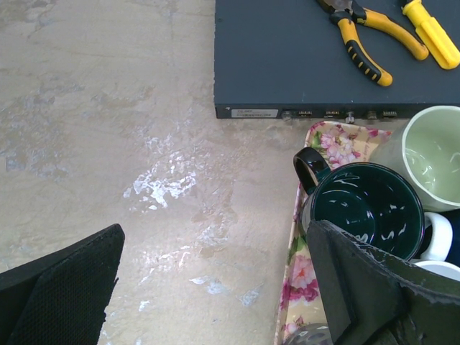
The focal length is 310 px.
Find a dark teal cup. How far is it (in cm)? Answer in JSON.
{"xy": [362, 197], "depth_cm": 30.1}
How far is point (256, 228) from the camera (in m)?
0.326
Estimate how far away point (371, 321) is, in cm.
8.5
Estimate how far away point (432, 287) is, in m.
0.068
